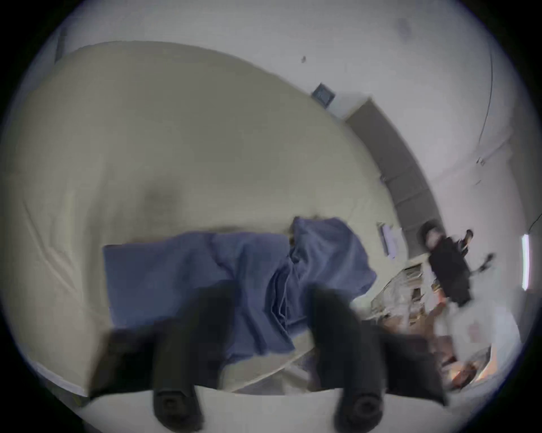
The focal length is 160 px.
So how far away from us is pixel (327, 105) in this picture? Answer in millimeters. It's 993 millimeters away.
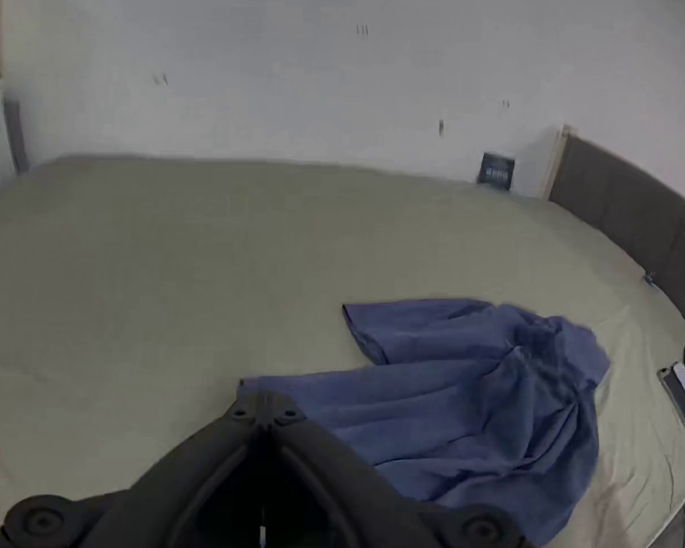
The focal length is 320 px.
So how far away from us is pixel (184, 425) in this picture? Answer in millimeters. It's 243 millimeters away.
